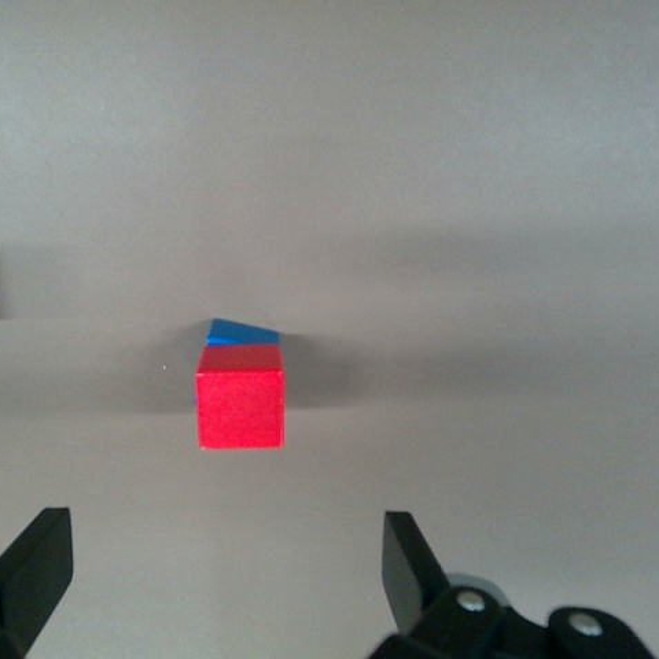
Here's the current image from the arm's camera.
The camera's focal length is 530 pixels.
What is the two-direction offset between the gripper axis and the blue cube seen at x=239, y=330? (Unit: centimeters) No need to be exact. 1 left, 4 up
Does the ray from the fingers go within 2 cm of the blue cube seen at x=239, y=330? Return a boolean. False
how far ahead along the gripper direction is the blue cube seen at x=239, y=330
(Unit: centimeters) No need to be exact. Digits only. 22
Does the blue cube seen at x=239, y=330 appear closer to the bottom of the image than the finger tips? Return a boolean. False
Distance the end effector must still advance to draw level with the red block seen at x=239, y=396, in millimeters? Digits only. 139
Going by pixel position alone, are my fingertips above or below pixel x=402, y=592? Above
